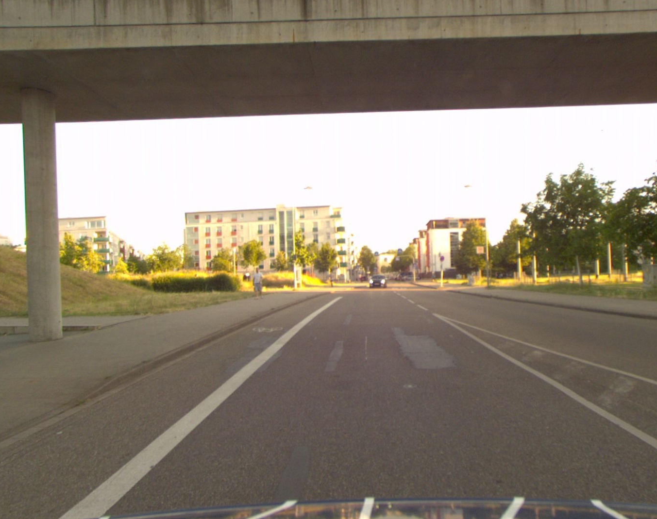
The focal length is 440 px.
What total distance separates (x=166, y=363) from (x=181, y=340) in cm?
250

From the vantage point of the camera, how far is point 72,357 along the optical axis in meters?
8.87

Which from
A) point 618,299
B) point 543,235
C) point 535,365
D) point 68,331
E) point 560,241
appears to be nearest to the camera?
point 535,365

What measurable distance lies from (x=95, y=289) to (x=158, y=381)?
22225 mm

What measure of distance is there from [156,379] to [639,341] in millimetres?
9978

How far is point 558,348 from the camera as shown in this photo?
8691 mm

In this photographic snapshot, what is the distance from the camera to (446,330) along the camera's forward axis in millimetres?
11699

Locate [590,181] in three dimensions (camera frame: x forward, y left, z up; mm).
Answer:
(24617, -15437, 4552)

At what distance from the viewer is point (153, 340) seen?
35.4ft

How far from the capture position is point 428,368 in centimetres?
729

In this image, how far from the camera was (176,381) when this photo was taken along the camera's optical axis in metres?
7.07

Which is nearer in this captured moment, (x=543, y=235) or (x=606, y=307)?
(x=606, y=307)

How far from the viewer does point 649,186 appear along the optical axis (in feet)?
61.8

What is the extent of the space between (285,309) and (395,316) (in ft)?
17.8

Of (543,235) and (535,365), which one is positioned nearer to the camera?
(535,365)

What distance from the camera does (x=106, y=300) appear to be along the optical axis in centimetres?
2449

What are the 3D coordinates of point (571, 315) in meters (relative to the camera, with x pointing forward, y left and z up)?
(14.91, -8.74, -1.99)

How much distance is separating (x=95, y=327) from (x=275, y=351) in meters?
6.85

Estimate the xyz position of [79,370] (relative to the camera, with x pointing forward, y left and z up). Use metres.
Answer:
(7.60, 4.00, -1.83)

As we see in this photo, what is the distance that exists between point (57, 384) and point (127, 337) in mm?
4586

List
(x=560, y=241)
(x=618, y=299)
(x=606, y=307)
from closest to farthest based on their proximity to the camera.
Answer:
(x=606, y=307) → (x=618, y=299) → (x=560, y=241)

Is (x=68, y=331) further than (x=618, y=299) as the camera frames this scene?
No

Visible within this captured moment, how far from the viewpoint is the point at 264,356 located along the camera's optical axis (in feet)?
28.9
